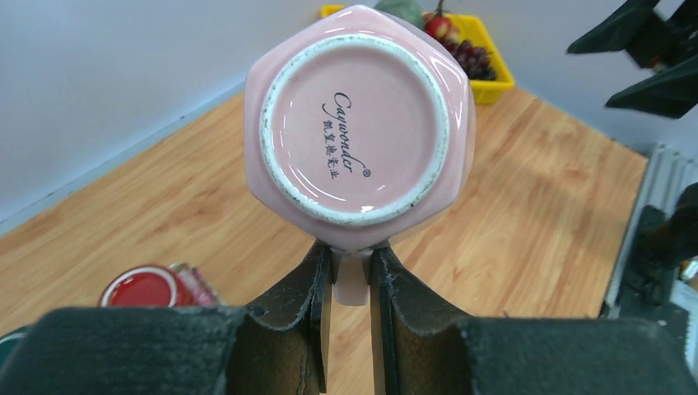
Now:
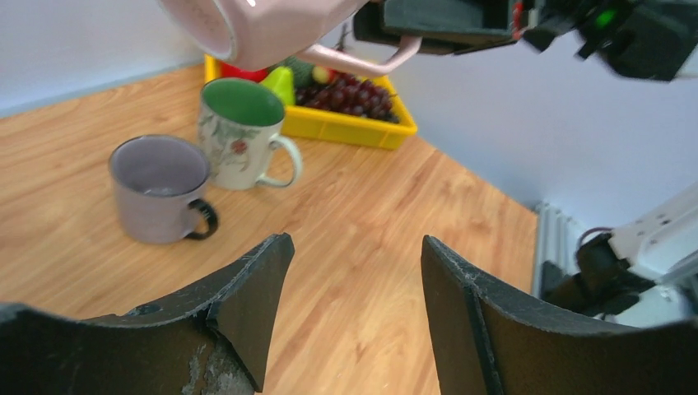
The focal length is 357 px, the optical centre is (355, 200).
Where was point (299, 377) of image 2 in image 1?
hidden
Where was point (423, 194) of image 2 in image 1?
[518, 145]
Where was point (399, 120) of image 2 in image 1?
[496, 76]
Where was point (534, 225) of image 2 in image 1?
[641, 169]
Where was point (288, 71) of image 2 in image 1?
hidden
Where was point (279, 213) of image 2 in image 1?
hidden
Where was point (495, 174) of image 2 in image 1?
[602, 118]
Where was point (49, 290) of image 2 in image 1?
[255, 225]
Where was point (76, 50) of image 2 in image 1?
[240, 55]
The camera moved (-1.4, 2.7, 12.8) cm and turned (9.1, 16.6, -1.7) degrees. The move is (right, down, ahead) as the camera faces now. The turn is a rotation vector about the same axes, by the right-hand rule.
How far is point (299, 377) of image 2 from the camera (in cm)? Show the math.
Match in image 1: hidden, so can't triangulate
Depth ≈ 35.3 cm
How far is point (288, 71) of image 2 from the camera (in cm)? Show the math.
Match in image 1: hidden, so can't triangulate
Depth ≈ 57.1 cm
